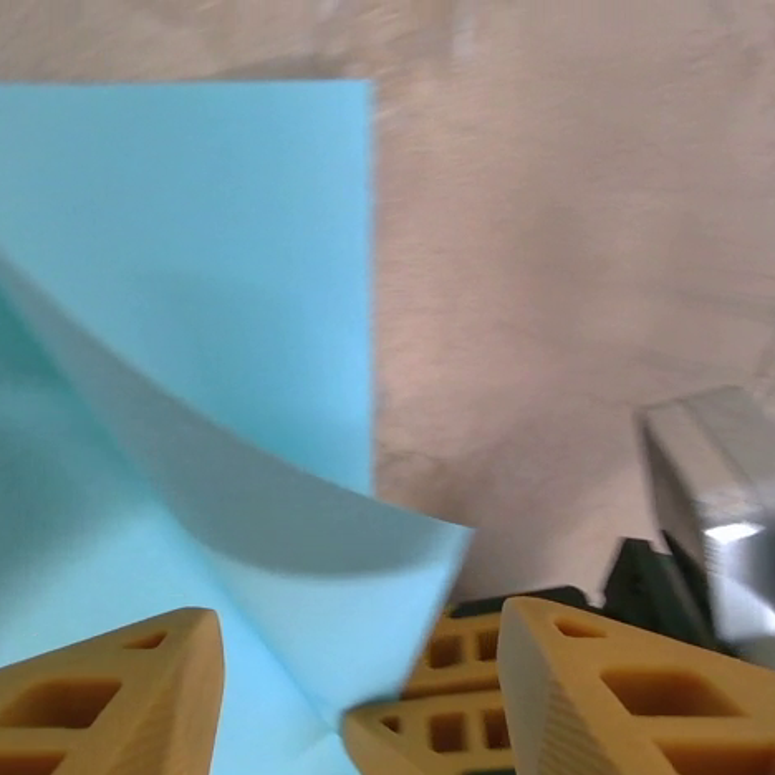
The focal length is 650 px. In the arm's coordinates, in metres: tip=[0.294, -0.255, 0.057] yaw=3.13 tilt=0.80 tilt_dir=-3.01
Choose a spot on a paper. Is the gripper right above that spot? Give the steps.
Paper: at (163, 227)
Spot straight below the gripper: (208, 529)
Error right in the picture ≈ -0.003 m
Error up in the picture ≈ 0.054 m
Picture right, in the arm's axes = (cos(yaw), sin(yaw)) = (cos(3.13), sin(3.13)) = (-1.000, 0.012)
Picture up, in the arm's axes = (-sin(yaw), cos(yaw)) = (-0.012, -1.000)
Move = error right · picture right + error up · picture up = -0.003 · (-1.000, 0.012) + 0.054 · (-0.012, -1.000) = (0.002, -0.054) m
New position = tip + move = (0.294, -0.255) + (0.002, -0.054) = (0.296, -0.309) m
Length of the move = √(0.002² + (-0.054)²) = 0.054 m
Lined up (within 0.02 m)? 0.054 ≥ 0.02, so no
